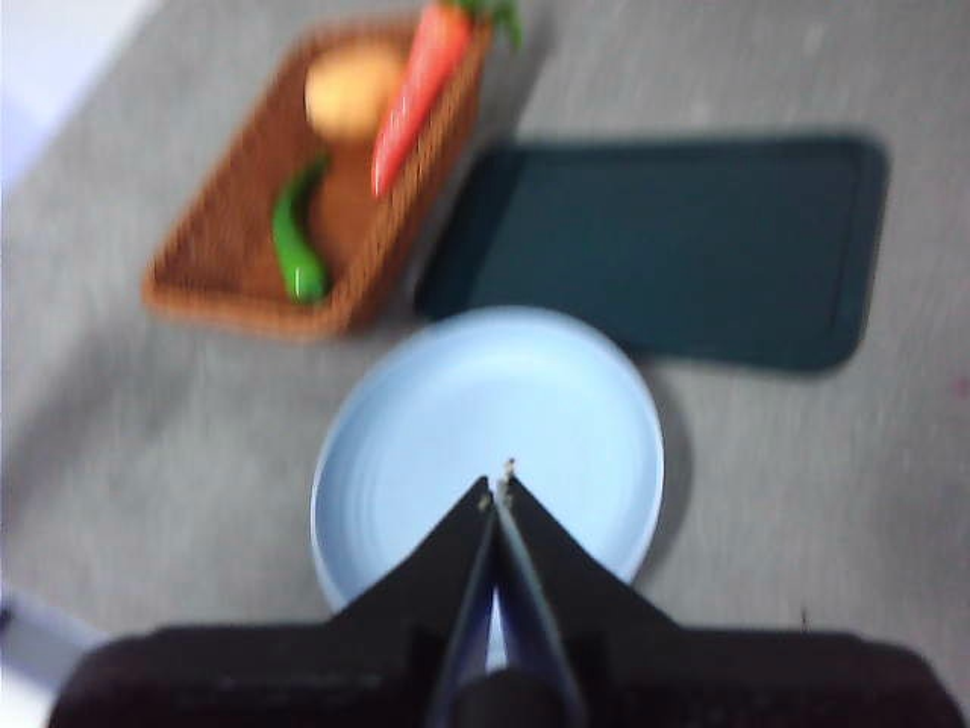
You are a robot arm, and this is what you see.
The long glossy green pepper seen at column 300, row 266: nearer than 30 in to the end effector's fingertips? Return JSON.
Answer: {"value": true}
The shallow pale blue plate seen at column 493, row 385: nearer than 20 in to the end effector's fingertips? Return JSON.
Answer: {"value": true}
